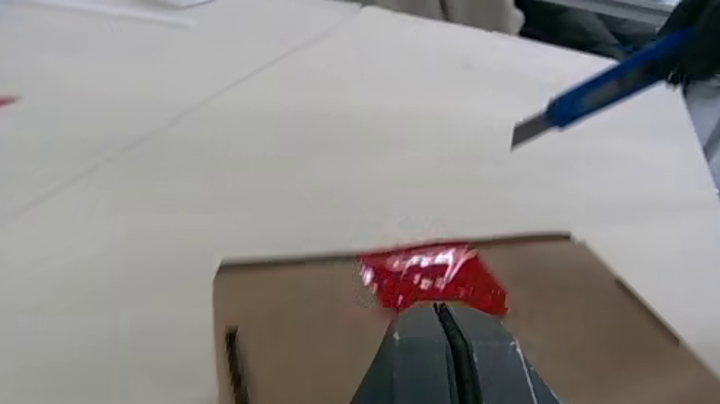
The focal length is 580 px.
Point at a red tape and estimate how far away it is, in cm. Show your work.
Position in the image: (428, 277)
Endpoints: (360, 276), (498, 280)
Apparent size = √((498 - 360)² + (280 - 276)²) = 138 px
Real size ≈ 4.6 cm
Distance from the camera = focal length · real size / apparent size = 580 · 4.6 / 138 = 19.3 cm
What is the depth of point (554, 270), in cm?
20.6
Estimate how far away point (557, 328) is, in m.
0.182
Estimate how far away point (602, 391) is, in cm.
16.3
